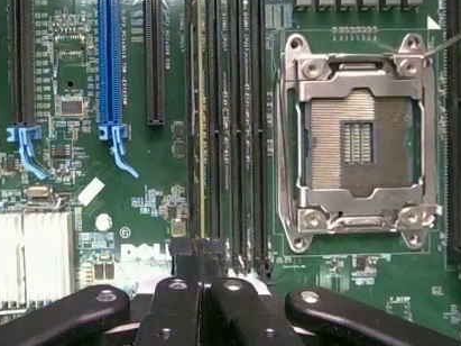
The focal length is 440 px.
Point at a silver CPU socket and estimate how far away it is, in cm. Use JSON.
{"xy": [353, 112], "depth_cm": 20.9}
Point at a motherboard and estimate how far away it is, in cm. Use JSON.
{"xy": [214, 16], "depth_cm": 20.9}
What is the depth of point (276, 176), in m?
0.210
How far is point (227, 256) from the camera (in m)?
0.208
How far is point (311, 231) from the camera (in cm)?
20.7
